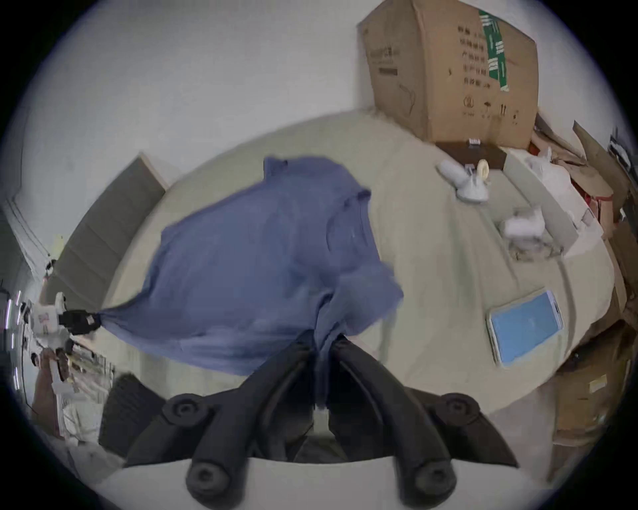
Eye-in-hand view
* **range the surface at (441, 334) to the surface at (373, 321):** 9cm
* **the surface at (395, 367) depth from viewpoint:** 18cm
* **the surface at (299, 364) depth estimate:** 7cm
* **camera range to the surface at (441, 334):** 18cm
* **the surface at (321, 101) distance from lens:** 79cm
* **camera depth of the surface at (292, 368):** 7cm
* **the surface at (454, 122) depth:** 37cm
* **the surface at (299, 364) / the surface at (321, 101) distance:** 113cm
